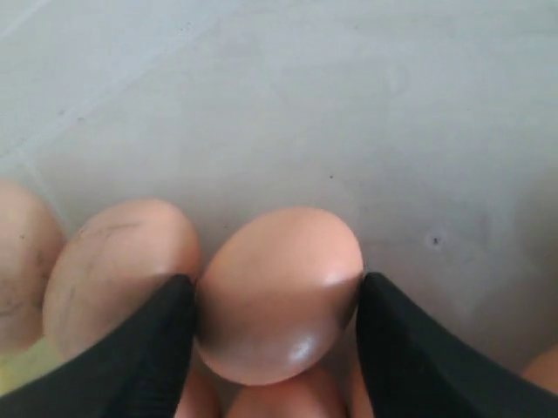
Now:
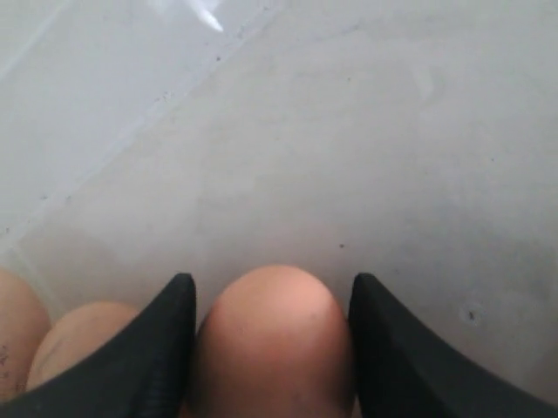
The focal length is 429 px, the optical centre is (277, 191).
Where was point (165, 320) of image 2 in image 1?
on the gripper
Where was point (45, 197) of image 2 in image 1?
[60, 113]
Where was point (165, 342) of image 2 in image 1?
on the gripper
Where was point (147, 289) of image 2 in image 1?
hidden
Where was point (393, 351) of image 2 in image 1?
on the gripper
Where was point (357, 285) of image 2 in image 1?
on the gripper
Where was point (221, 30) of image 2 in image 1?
out of view
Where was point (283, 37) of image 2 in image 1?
out of view
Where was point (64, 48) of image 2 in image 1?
out of view
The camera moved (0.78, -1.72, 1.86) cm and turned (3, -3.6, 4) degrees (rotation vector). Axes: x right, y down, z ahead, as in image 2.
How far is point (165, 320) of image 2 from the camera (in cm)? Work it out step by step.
In image 1: it moves with the camera, so can't triangulate
Depth by eye ≈ 9.1 cm
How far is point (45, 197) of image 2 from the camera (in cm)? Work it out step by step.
In image 1: (60, 113)
Lens distortion: small
With the camera's turn undone = (60, 113) rotated by (-3, 3.6, -4) degrees = (90, 152)
Shift in x = 90 - 45 = 45 px
Pixels from centre = 90 - 277 = -187 px
Depth = (focal length × move right - pixels from centre × move ahead) / shift = (429 × 0.78 - (-187) × 1.86) / 45 = (334.62 - (-347.82)) / 45 = 682.44 / 45 = 15.2 cm
